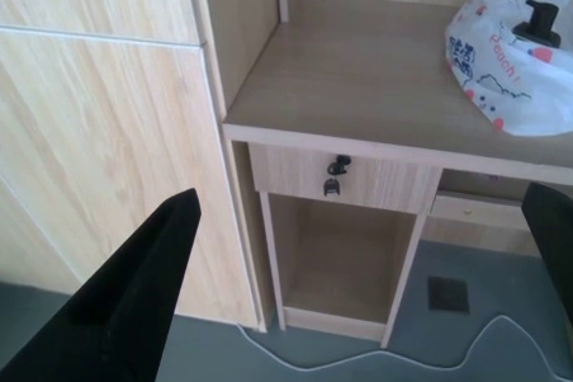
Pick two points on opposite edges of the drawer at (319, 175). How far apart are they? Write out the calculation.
Actual span ≈ 26.4 cm
Edge pixels: (252, 166), (436, 191)
Span in the image = √((436 - 252)² + (191 - 166)²) = 186 px
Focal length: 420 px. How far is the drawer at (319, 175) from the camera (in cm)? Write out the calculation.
Distance = focal length × actual span / span in the image = 420 × 26.4 / 186 = 59.6 cm
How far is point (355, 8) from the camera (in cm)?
74.7
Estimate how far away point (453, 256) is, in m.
1.127
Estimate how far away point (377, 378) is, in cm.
94.5
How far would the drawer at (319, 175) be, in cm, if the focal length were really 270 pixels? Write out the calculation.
Distance = focal length × actual span / span in the image = 270 × 26.4 / 186 = 38.3 cm
